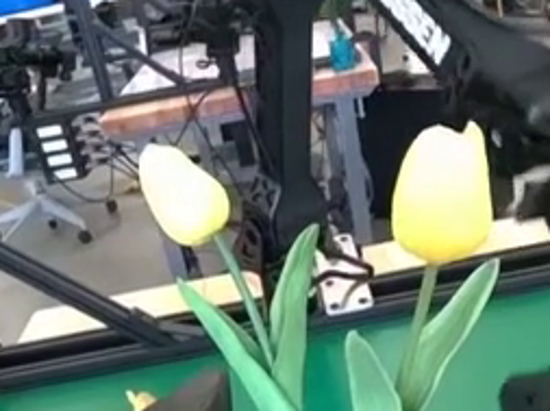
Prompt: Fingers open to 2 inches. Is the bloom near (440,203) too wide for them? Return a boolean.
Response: false

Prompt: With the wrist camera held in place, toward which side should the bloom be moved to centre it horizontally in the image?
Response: left

